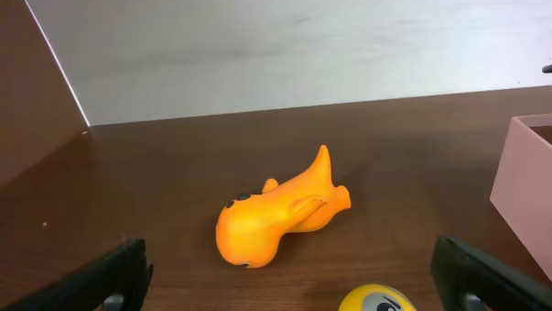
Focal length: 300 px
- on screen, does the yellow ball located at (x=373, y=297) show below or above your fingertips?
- The yellow ball located at (x=373, y=297) appears below the fingertips in the 2D image.
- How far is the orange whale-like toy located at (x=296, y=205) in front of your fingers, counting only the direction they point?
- 158 millimeters forward.
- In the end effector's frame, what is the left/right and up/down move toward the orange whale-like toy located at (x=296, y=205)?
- Shift 2 millimeters right and 102 millimeters down.
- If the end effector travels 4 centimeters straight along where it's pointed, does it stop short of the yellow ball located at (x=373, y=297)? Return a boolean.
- true
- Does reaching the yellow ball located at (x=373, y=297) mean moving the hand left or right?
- That's right.
